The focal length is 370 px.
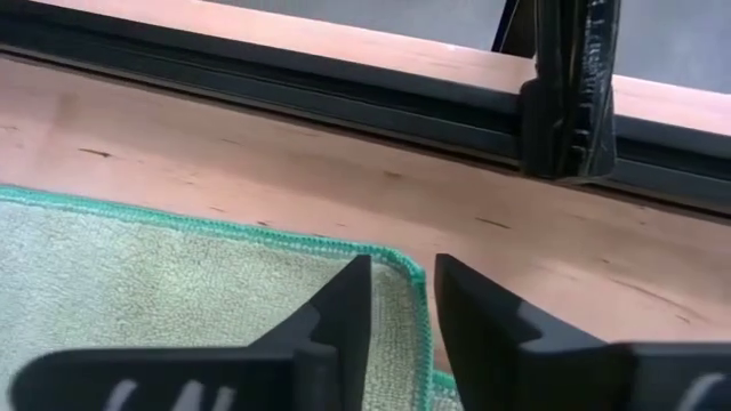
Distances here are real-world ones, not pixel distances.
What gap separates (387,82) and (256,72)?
0.166ft

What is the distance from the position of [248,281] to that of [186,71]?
0.282 ft

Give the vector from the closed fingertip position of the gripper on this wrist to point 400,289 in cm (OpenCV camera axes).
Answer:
(-0.1, 1.0, 2.0)

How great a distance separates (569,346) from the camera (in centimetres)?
5.7

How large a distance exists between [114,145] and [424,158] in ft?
0.428

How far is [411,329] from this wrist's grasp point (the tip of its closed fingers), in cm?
2.9

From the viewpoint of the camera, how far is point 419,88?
124mm

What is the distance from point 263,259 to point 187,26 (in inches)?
4.26

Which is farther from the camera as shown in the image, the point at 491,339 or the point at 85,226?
the point at 85,226

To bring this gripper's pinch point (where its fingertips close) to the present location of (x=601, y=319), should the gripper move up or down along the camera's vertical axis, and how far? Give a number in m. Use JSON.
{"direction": "down", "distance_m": 0.018}

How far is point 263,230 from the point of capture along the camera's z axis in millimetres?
140

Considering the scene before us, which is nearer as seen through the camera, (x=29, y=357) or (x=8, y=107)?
(x=29, y=357)

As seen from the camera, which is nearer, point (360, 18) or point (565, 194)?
point (565, 194)

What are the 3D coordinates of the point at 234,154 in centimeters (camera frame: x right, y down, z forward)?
(-5.5, -2.1, 14.7)

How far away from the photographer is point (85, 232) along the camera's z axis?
151 mm

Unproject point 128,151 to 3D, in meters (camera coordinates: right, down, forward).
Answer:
(-0.102, -0.023, 0.155)

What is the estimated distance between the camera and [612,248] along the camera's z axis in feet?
0.402

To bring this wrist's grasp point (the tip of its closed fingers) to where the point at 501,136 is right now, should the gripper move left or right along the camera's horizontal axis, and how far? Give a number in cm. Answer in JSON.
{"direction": "right", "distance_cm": 3.1}

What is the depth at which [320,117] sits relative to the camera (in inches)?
5.16

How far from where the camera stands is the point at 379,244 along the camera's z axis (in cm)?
13.3

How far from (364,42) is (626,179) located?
0.104 meters

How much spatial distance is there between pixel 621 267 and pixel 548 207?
0.030 metres

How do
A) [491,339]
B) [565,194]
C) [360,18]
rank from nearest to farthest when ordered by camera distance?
[491,339]
[565,194]
[360,18]

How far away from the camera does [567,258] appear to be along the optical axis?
0.124 metres

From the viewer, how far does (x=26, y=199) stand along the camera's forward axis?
15.7 cm

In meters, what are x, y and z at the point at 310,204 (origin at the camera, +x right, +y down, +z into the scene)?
(-0.023, -0.001, 0.139)

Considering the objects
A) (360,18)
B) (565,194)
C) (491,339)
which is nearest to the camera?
(491,339)
